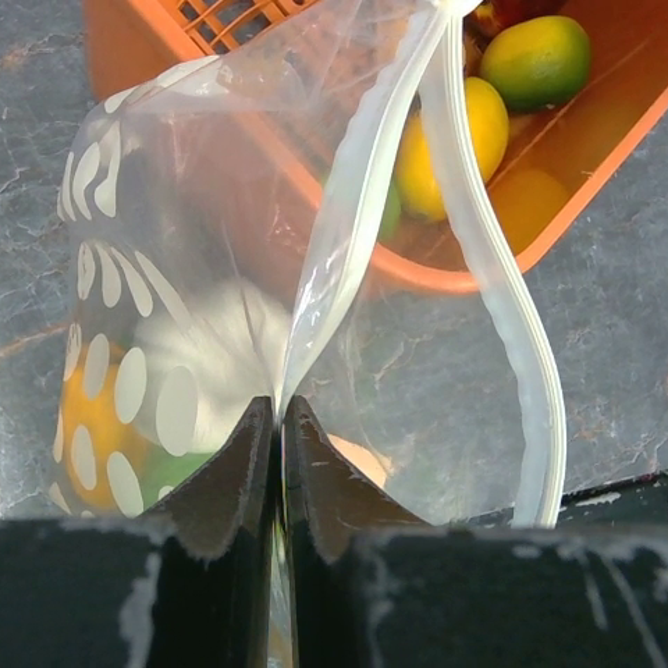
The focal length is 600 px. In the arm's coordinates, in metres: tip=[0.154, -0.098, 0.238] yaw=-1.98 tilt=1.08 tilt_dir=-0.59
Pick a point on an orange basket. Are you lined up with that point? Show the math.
Orange basket: at (656, 38)
Going straight down, the gripper lands at: (156, 425)
Error right in the picture ≈ 0.288 m
Error up in the picture ≈ 0.241 m
Picture right, in the arm's axes = (cos(yaw), sin(yaw)) = (cos(-1.98), sin(-1.98)) = (-0.398, -0.917)
Picture up, in the arm's axes = (-sin(yaw), cos(yaw)) = (0.917, -0.398)
Move = error right · picture right + error up · picture up = 0.288 · (-0.398, -0.917) + 0.241 · (0.917, -0.398) = (0.106, -0.360) m
Target = tip + move = (0.154, -0.098) + (0.106, -0.360) = (0.260, -0.458) m
Distance to move = √(0.106² + (-0.360)²) = 0.375 m
Lined up (within 0.02 m)? 0.375 ≥ 0.02, so no
